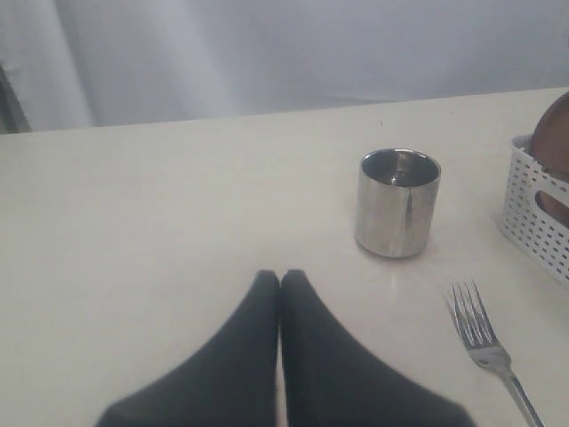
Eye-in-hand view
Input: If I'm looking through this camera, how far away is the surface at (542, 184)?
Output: 345 mm
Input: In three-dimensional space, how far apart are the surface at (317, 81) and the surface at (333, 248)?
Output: 438 mm
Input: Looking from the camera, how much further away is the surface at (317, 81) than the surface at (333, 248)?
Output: 360 mm
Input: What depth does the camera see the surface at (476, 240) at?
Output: 411 mm
